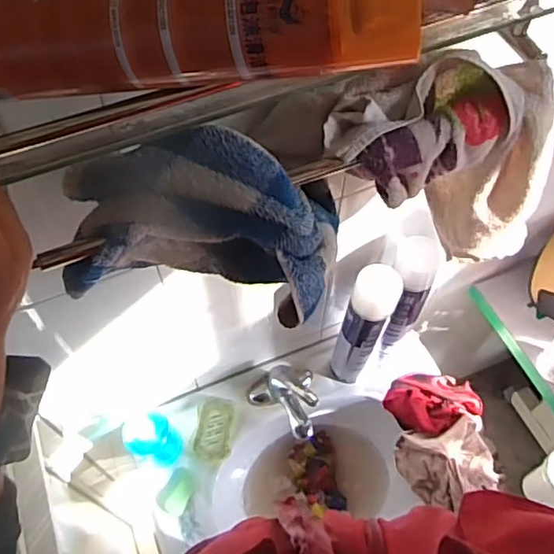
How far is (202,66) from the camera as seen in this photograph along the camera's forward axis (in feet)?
1.083

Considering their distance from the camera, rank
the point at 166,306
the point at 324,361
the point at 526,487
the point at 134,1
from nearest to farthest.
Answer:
the point at 134,1 → the point at 166,306 → the point at 324,361 → the point at 526,487

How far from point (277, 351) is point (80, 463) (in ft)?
1.462

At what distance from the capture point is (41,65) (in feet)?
0.992

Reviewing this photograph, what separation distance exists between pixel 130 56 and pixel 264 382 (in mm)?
815

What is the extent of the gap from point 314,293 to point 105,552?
1.326m

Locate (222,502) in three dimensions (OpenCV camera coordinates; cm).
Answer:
(-9.3, 37.8, 98.3)

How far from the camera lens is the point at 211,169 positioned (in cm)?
41.4

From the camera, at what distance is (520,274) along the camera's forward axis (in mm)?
1117

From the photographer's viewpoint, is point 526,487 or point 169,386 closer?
point 169,386

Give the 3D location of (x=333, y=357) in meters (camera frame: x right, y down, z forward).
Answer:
(0.099, 0.143, 1.044)

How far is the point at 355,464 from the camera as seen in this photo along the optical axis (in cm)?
109.5

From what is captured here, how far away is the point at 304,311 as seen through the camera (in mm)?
477

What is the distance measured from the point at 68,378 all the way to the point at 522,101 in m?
0.785

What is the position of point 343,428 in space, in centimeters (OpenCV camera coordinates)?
(12.4, 28.6, 112.0)

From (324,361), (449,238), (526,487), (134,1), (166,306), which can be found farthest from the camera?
(526,487)

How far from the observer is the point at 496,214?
1.923 feet

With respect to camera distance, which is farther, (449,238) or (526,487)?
(526,487)

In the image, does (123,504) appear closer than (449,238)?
No

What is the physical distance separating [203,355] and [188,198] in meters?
0.629

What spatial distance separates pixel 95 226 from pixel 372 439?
0.823 m

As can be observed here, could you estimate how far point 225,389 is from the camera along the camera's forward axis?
1.035 meters

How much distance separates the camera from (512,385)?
5.467ft
